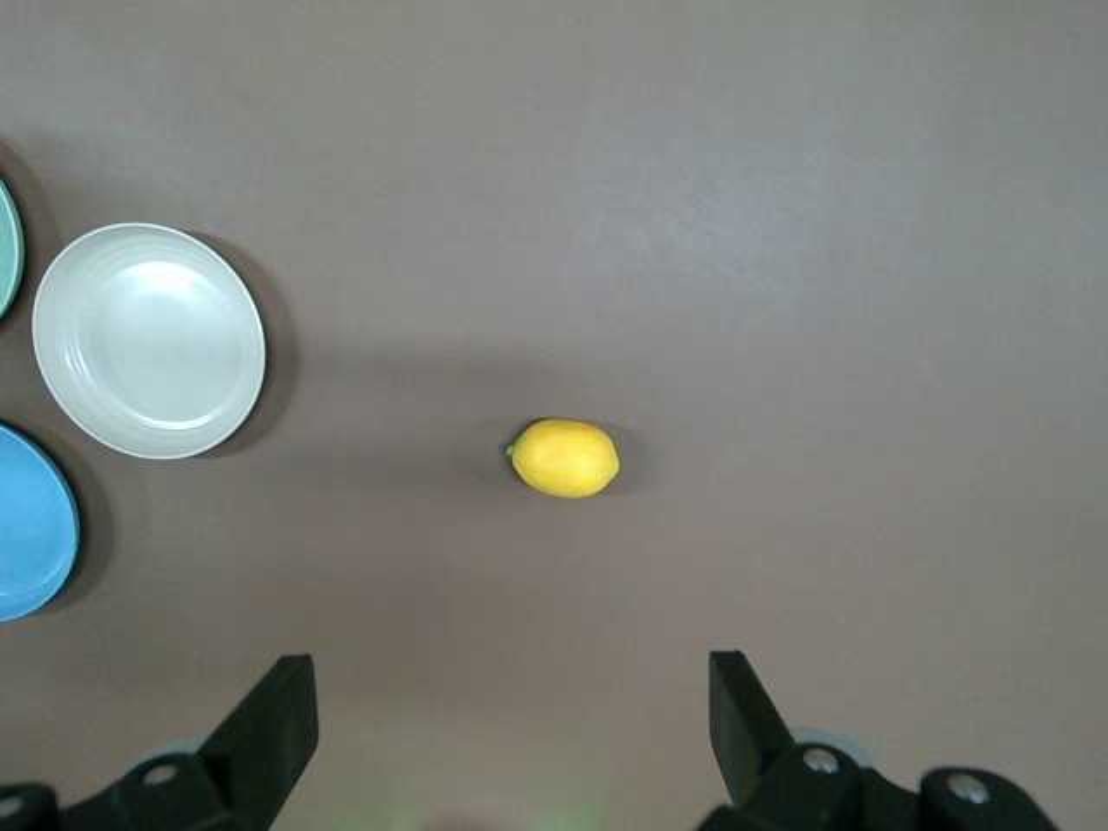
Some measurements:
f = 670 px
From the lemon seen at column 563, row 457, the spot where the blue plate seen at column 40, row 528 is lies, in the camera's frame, 47.8 cm left, 7.0 cm down and 7.9 cm forward.
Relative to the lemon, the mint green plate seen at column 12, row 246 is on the left in the image.
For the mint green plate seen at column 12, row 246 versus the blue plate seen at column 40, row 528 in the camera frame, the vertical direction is up.
